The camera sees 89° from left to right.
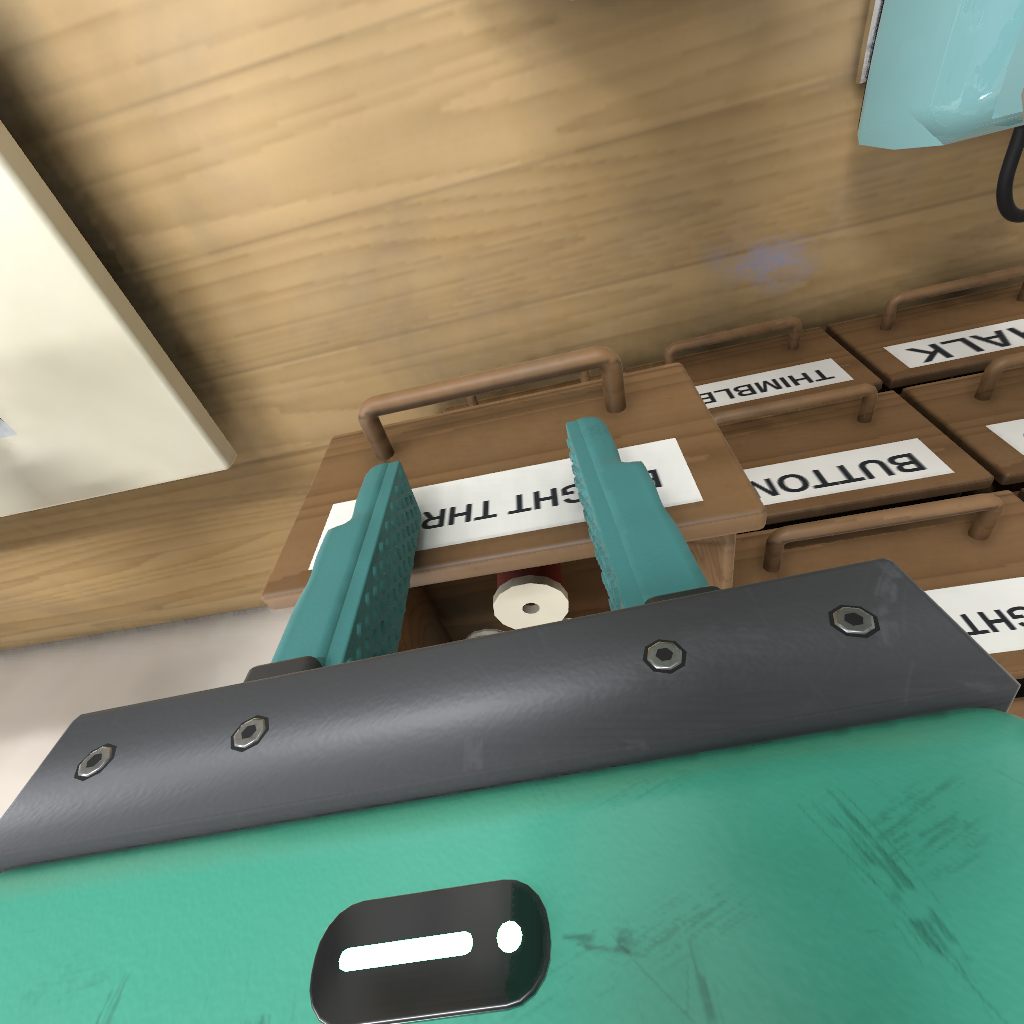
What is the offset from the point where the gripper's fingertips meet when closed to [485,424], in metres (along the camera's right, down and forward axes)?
(-0.003, -0.020, 0.040)

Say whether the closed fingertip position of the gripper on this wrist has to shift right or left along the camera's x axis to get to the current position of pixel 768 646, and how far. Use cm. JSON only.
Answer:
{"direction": "right", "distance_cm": 3.4}

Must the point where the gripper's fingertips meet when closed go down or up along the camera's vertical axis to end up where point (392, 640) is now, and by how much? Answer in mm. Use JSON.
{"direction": "down", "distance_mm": 40}

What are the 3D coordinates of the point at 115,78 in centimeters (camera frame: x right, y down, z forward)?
(-22.3, -24.4, 29.1)

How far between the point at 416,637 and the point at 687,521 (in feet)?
0.509

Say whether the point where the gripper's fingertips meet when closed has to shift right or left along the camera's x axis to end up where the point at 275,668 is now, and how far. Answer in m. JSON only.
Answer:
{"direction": "left", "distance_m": 0.032}

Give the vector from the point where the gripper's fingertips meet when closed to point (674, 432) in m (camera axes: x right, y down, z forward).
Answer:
(0.057, -0.013, 0.010)

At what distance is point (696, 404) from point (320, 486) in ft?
0.437

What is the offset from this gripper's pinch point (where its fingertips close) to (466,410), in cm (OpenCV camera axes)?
(-1.1, -2.8, 5.1)

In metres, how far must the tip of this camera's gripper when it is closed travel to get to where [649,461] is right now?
0.047

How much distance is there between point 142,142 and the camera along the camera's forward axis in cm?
31.1

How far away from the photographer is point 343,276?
1.189ft

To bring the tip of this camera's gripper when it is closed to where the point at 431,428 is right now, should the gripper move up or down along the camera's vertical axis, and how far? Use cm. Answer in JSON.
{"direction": "up", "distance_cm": 2.0}

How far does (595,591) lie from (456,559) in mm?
145

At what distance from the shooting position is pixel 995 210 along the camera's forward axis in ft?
1.116

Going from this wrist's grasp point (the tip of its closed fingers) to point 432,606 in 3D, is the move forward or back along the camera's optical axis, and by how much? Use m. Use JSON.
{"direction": "forward", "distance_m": 0.124}

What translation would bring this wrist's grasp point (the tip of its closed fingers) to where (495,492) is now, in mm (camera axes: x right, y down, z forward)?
(1, 6, 8)

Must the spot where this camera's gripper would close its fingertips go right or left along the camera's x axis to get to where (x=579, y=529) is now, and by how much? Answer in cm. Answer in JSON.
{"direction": "right", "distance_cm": 2.5}

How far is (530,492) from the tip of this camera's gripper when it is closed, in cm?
1.4

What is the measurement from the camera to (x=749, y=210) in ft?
1.110
